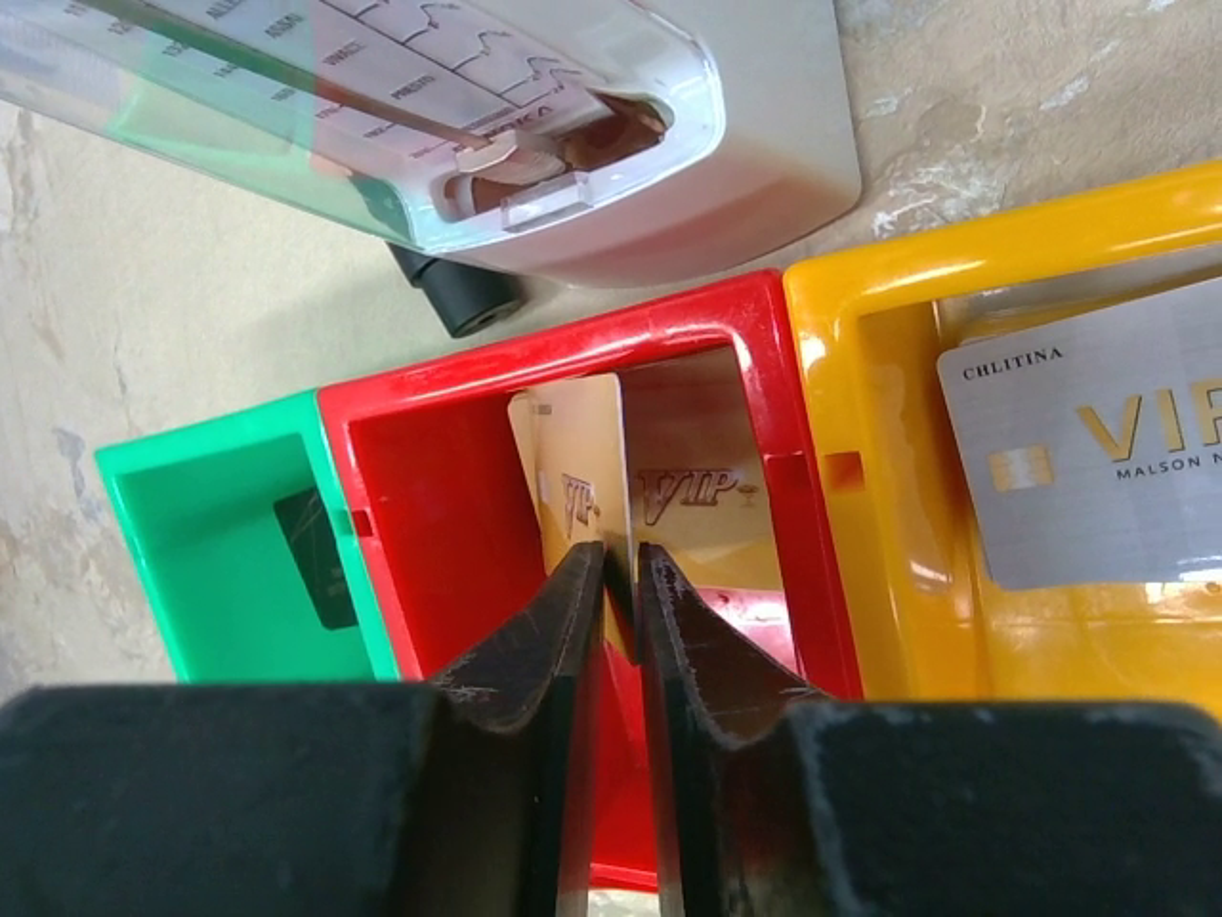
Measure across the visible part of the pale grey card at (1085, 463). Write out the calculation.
Actual span ≈ 5.4 cm
Endpoints: (1079, 314), (1090, 583)
Span in pixels = √((1090 − 1079)² + (583 − 314)²) = 269 px
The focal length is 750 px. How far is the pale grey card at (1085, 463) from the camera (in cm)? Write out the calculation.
Distance = focal length × actual span / span in pixels = 750 × 5.4 / 269 = 15.1 cm
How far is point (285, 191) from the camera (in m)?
0.133
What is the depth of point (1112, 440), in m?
0.143
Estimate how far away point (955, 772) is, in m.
0.031
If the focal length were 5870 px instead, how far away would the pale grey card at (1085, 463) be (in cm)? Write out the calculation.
Distance = focal length × actual span / span in pixels = 5870 × 5.4 / 269 = 117.8 cm
